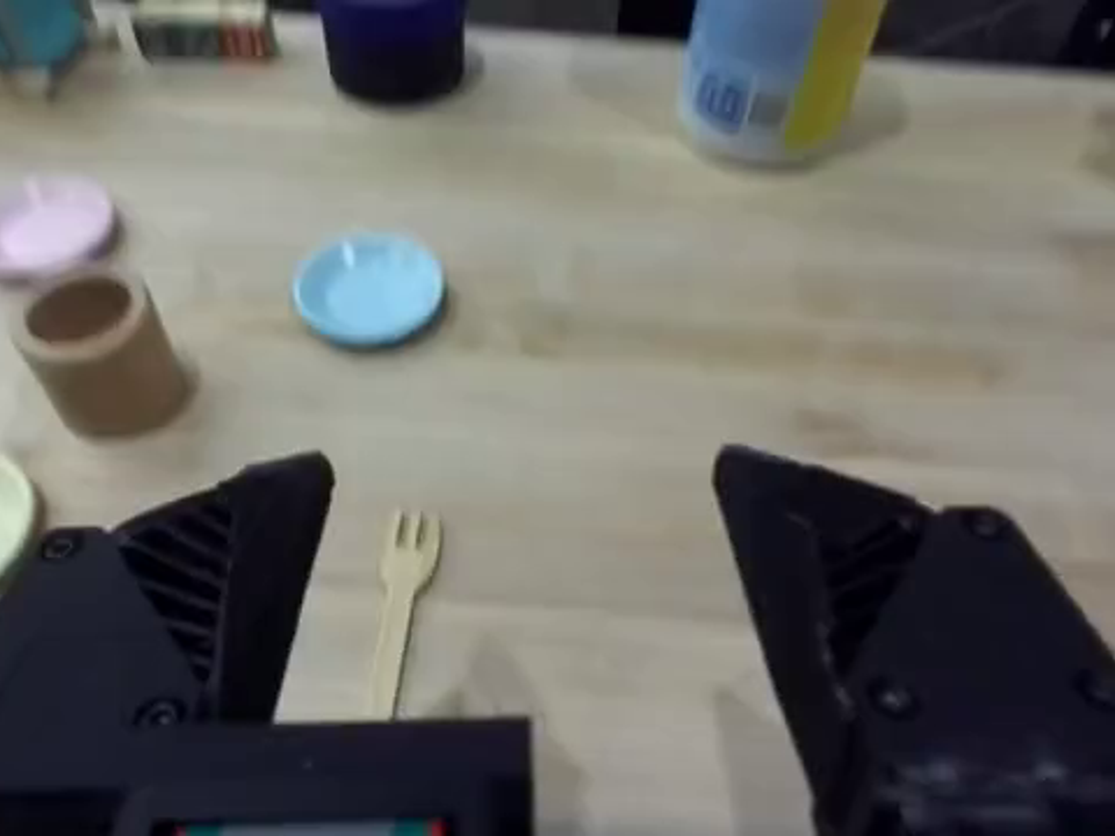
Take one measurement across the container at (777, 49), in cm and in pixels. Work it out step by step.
Physical size ≈ 10.1 cm
Opposite edges: (684, 81), (858, 81)
Apparent size = 858 − 684 = 174 px
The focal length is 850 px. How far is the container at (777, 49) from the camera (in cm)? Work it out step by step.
Distance = focal length × physical size / apparent size = 850 × 10.1 / 174 = 49.3 cm
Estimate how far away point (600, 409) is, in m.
0.419
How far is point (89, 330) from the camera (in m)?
0.405
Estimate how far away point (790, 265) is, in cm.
48.7
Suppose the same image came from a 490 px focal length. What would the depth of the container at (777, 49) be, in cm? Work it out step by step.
Distance = focal length × physical size / apparent size = 490 × 10.1 / 174 = 28.4 cm
